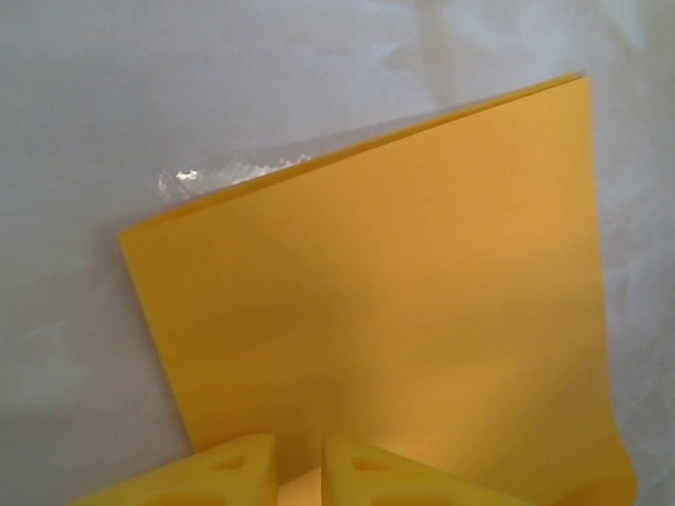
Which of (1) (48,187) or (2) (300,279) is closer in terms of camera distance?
(1) (48,187)

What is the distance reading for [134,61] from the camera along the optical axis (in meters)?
0.07

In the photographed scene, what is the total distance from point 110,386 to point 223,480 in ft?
0.07

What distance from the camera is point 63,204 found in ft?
0.23

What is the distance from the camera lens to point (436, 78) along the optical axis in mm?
95

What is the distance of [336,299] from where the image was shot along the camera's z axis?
97mm

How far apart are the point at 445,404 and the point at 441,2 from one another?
0.08 meters

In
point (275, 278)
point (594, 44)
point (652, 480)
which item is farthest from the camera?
point (652, 480)

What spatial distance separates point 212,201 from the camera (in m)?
0.08

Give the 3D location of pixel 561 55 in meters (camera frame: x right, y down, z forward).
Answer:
(0.043, -0.039, 0.108)

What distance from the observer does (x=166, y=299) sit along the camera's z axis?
80 millimetres

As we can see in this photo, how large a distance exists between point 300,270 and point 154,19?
44 millimetres

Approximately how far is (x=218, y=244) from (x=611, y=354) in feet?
0.33

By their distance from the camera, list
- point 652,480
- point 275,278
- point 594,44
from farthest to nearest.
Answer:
point 652,480, point 594,44, point 275,278

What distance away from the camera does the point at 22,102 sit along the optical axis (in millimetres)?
67

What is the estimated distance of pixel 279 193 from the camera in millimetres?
86

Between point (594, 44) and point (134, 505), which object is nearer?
point (134, 505)

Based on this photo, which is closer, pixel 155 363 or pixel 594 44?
pixel 155 363

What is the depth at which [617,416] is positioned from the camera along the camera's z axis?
138 mm

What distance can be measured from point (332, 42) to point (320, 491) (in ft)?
0.27

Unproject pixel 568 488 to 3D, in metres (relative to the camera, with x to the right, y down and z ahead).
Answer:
(0.058, 0.059, 0.136)

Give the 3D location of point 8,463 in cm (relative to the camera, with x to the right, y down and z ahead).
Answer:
(-4.8, 3.1, 7.3)
